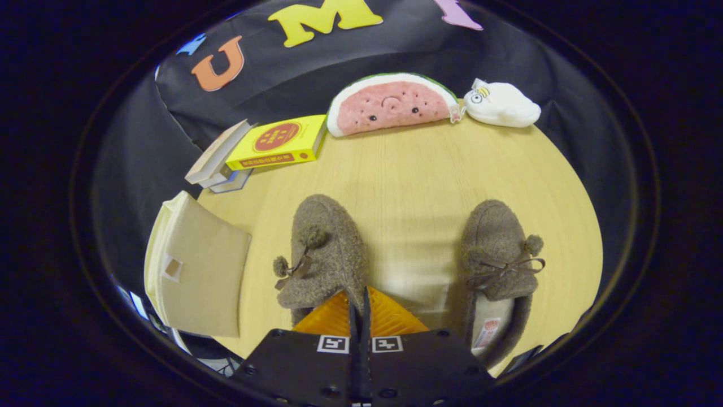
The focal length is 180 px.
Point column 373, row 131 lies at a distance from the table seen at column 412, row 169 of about 18.7 centimetres.
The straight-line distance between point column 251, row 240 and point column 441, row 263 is 33.4 centimetres.
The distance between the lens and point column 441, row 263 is 19.7 centimetres.
